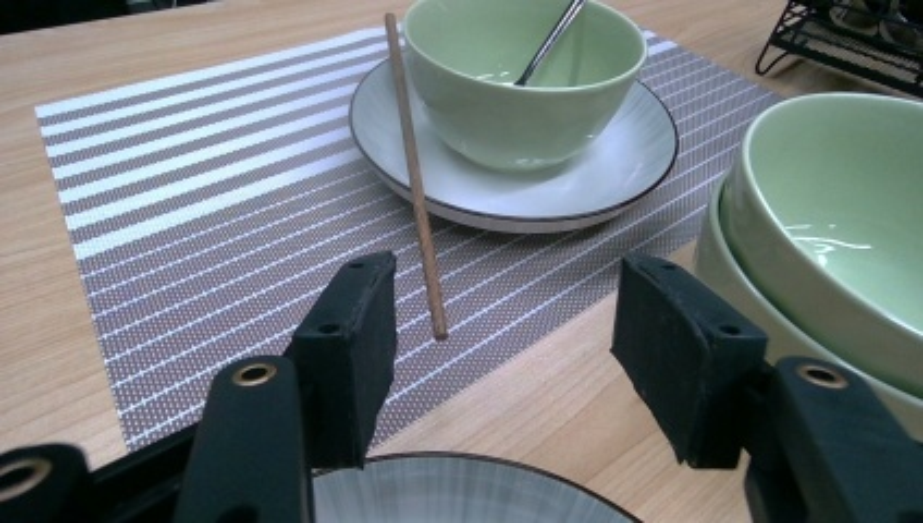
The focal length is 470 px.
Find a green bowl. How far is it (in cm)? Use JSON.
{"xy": [517, 127], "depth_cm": 21.3}
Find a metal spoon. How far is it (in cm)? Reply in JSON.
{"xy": [534, 64], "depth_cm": 27.1}
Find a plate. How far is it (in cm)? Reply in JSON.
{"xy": [562, 199], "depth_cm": 25.4}
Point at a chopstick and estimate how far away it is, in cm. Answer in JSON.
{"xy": [432, 271], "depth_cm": 18.0}
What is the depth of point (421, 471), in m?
0.131
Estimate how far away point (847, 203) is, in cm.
20.0
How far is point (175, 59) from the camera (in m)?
0.340
